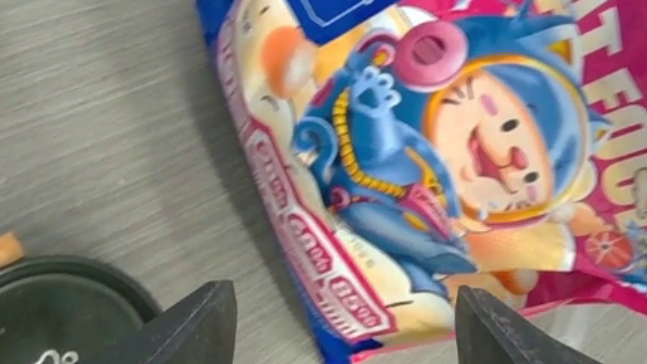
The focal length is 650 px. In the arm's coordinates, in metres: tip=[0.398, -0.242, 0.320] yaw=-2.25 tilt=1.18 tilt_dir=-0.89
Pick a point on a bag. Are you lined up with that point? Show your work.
Bag: pixel (449, 38)
Spot straight below the gripper: (131, 351)
Gap right in the picture ≈ 0.101 m
Gap up in the picture ≈ 0.139 m
Picture right, in the arm's axes = (cos(yaw), sin(yaw)) = (cos(-2.25), sin(-2.25)) = (-0.628, -0.778)
Picture up, in the arm's axes = (-sin(yaw), cos(yaw)) = (0.778, -0.628)
Move = gap right × picture right + gap up × picture up = 0.101 × (-0.628, -0.778) + 0.139 × (0.778, -0.628) = (0.045, -0.166) m
Target = tip + move = (0.398, -0.242) + (0.045, -0.166) = (0.443, -0.408) m
Distance to move = √(0.045² + (-0.166)²) = 0.172 m
Lined up (within 0.02 m)? 0.172 ≥ 0.02, so no
